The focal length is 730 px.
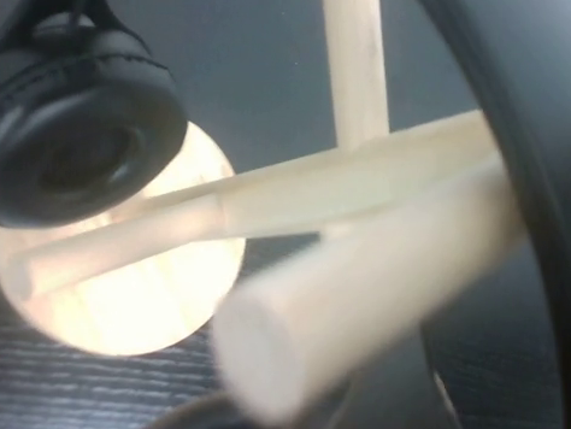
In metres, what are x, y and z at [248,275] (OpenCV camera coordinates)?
(-0.020, 0.033, 0.393)

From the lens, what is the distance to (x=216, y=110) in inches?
15.67

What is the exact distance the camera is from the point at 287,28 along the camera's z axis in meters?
0.430

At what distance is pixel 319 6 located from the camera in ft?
1.467

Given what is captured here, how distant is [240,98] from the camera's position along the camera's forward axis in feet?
1.335

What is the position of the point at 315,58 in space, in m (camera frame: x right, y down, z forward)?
(0.018, -0.094, 0.438)

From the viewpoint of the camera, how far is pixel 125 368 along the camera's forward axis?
352 millimetres

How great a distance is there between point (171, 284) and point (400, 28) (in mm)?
240

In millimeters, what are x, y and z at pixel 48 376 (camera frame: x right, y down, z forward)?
(-107, 73, 334)

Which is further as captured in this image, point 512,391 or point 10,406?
point 512,391

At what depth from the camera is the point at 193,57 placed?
39.4 cm

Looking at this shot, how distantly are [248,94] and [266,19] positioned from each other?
0.048 m

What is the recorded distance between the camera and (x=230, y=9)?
411 mm

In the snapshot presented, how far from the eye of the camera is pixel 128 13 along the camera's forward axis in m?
0.377

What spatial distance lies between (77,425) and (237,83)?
196 mm

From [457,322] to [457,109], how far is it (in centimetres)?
14.5

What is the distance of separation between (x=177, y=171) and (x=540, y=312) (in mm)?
295

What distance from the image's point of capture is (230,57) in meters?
0.407

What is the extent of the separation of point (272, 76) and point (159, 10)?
7.4cm
